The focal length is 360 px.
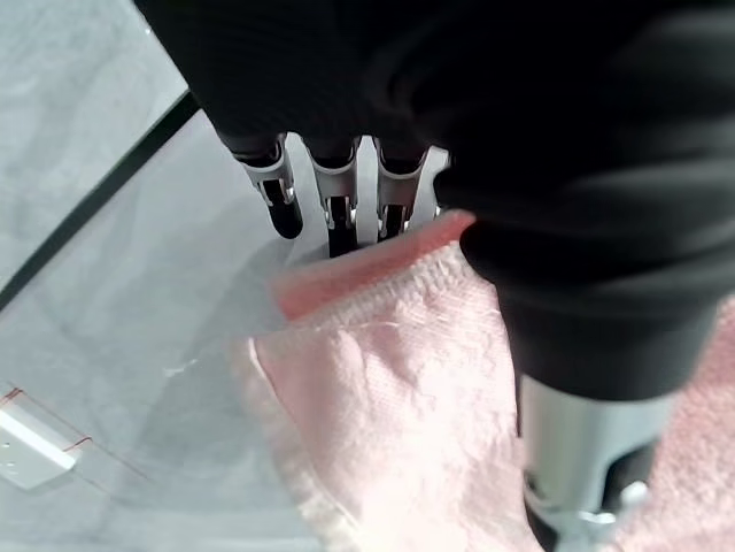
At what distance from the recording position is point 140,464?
1.052 feet

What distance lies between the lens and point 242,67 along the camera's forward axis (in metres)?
0.066

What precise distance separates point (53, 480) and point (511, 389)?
442 millimetres

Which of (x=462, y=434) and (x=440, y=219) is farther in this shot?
(x=462, y=434)

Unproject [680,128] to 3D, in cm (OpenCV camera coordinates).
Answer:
(3.6, -2.0, 4.3)

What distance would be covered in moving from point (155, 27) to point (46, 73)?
15.5cm

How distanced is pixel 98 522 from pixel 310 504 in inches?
14.32

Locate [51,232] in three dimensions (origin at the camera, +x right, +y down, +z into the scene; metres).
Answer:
(-0.183, -0.036, 0.204)

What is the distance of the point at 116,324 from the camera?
0.776 ft

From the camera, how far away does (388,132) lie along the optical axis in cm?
7.5

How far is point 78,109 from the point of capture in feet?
0.550

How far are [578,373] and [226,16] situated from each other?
82mm

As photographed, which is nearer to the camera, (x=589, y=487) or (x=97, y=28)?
(x=589, y=487)

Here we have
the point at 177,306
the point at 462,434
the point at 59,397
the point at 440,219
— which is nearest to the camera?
the point at 440,219

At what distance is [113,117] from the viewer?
0.168m

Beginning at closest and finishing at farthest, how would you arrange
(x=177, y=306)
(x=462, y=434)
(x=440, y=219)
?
1. (x=440, y=219)
2. (x=462, y=434)
3. (x=177, y=306)

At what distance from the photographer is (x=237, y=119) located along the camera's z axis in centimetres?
8.1

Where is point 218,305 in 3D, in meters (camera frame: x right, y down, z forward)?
(-0.096, 0.005, 0.221)

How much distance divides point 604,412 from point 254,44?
8.8 centimetres

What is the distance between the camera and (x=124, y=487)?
1.131ft

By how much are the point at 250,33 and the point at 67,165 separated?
184 millimetres

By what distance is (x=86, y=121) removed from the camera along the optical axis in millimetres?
170

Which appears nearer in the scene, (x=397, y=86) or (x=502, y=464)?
(x=397, y=86)
